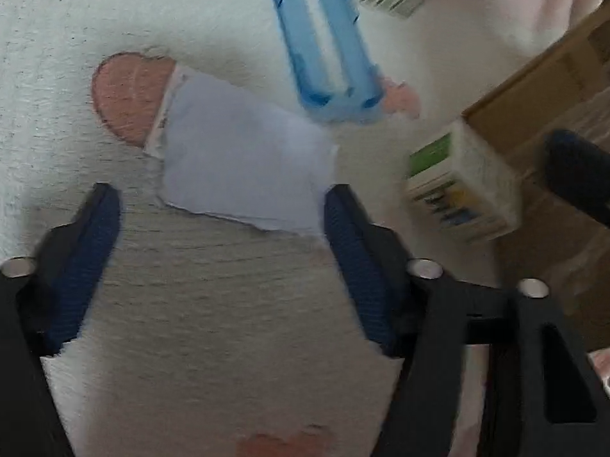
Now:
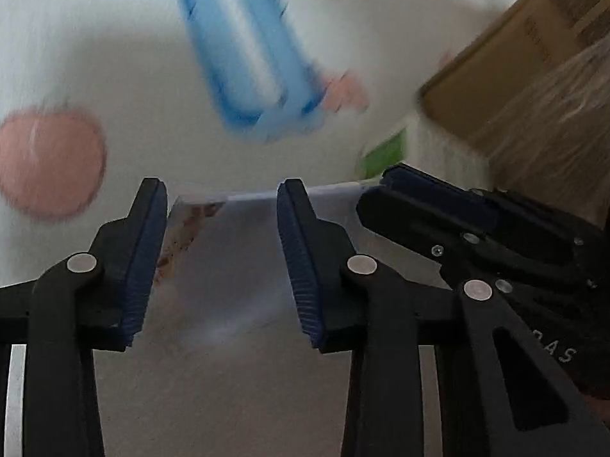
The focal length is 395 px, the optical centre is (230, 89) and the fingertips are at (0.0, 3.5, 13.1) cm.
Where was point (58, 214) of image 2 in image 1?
[146, 145]
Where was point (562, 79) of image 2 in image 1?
[593, 108]
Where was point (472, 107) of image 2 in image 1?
[511, 128]
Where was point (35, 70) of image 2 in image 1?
[140, 23]
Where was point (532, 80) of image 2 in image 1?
[567, 108]
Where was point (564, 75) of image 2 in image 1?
[595, 104]
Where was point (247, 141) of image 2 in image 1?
[316, 119]
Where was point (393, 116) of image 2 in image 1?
[440, 124]
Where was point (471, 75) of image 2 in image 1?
[513, 100]
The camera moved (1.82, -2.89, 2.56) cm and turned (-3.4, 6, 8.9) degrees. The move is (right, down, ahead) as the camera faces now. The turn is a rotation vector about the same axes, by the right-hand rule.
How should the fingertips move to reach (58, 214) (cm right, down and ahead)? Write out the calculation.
In image 1: (146, 145)
Lens distortion: too large to triangulate
Depth ~ 14.2 cm
Right of the camera ~ -6.9 cm
Down from the camera ~ 5.0 cm
Offset = (right, down, depth) - fingertips = (-6.9, 5.0, 14.2) - (0.0, 3.5, 13.1) = (-6.9, 1.5, 1.1) cm
If I closed now, would that point be between the fingertips? no
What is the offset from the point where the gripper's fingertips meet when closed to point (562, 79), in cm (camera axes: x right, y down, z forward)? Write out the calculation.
In image 1: (593, 108)
Lens distortion: too large to triangulate
Depth ~ 18.4 cm
Right of the camera ~ 21.1 cm
Down from the camera ~ -0.6 cm
Offset = (right, down, depth) - fingertips = (21.1, -0.6, 18.4) - (0.0, 3.5, 13.1) = (21.1, -4.1, 5.3) cm
If I closed now, would that point be between the fingertips? no
